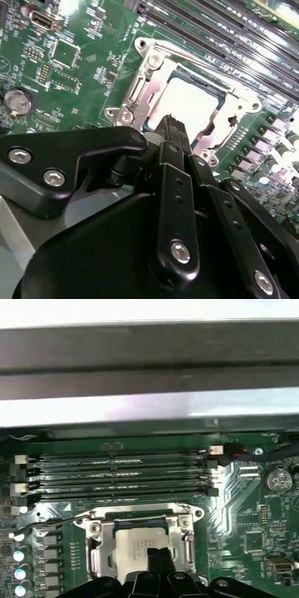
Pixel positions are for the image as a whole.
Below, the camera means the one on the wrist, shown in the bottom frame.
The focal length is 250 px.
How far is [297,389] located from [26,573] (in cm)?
20.9

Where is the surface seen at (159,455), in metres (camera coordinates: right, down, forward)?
(0.008, 0.005, 0.195)

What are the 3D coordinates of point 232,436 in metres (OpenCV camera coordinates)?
(0.067, -0.010, 0.201)

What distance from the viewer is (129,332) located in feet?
0.15

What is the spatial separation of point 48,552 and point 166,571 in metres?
0.10

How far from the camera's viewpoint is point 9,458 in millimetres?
189

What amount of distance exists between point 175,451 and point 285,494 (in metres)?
0.10

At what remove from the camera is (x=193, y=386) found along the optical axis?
0.163 ft

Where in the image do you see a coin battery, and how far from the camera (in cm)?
(276, 479), 19.7 cm

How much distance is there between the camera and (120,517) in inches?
7.52

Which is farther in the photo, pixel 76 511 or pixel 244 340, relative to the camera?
pixel 76 511

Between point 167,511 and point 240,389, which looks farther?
point 167,511

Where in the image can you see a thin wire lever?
(61, 522)

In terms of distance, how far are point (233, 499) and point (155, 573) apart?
115 millimetres

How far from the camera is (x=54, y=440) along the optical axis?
0.19m

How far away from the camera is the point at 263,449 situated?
20.3cm

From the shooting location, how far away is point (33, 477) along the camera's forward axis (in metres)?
0.18

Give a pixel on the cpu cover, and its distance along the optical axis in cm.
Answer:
[142, 514], 19.2 cm

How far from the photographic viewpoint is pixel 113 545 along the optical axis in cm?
18.4

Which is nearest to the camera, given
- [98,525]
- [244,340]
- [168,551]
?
[244,340]
